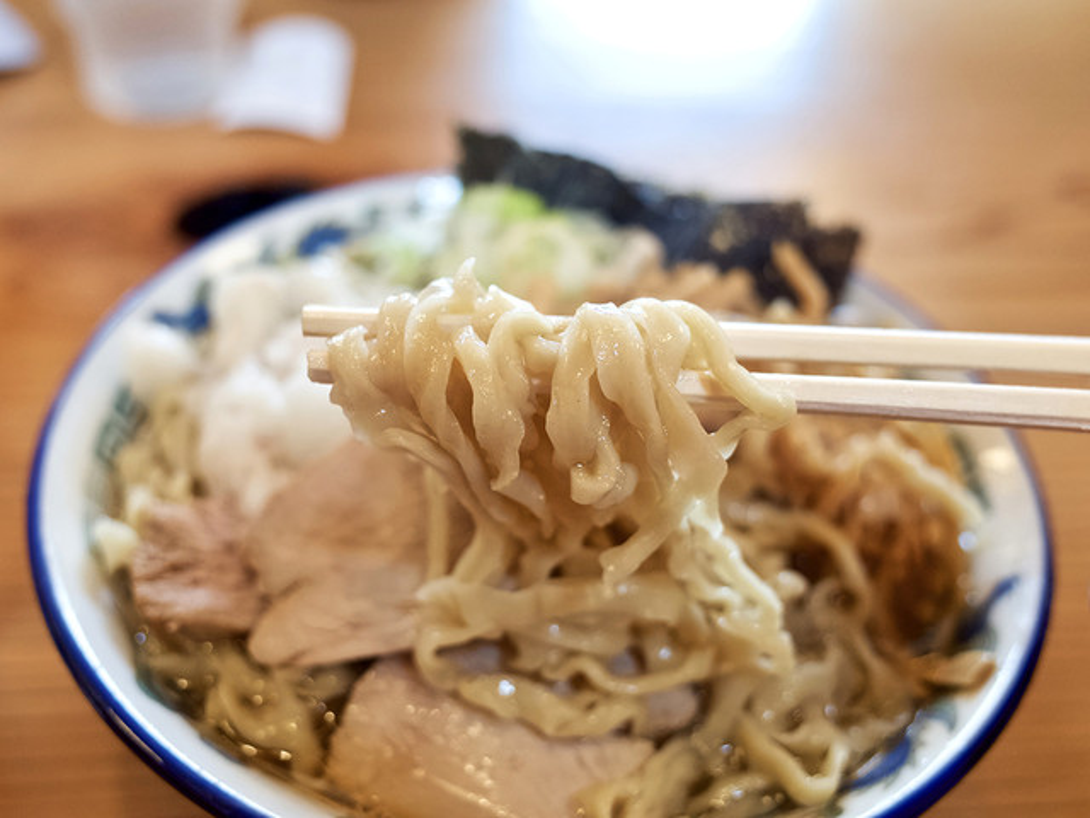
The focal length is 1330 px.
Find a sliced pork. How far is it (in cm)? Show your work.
Pixel: (341, 558)
Edge pixels: (297, 663), (387, 450)
Apparent size = sqrt((387 - 297)**2 + (663 - 450)**2) = 231 px
Actual size ~ 4.4 cm
Distance = focal length * actual size / apparent size = 1330 * 4.4 / 231 = 25.3 cm
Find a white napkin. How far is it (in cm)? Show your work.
Pixel: (290, 79)
Edge pixels: (218, 121), (351, 43)
Apparent size = sqrt((351 - 218)**2 + (121 - 43)**2) = 154 px
Actual size ~ 4.8 cm
Distance = focal length * actual size / apparent size = 1330 * 4.8 / 154 = 41.5 cm
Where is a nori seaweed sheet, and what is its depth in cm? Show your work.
Pixel: (666, 213)
Edge pixels: (462, 152), (850, 268)
Apparent size = sqrt((850 - 462)**2 + (268 - 152)**2) = 405 px
Actual size ~ 10.3 cm
Distance = focal length * actual size / apparent size = 1330 * 10.3 / 405 = 33.8 cm
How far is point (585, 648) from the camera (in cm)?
24.3
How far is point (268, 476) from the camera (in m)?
0.275
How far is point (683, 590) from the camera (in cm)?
24.0
